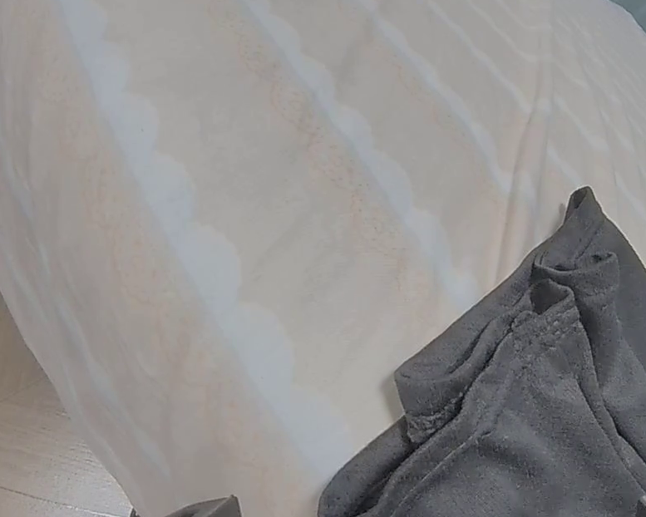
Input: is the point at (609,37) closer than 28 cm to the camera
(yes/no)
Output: No.
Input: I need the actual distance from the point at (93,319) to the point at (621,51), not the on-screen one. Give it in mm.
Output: 802 mm.
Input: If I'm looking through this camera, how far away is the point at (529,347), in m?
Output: 0.141 m.
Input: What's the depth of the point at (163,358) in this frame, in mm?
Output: 129 mm.
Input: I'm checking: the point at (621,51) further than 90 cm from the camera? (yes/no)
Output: No.
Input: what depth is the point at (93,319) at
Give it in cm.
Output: 14.9 cm.
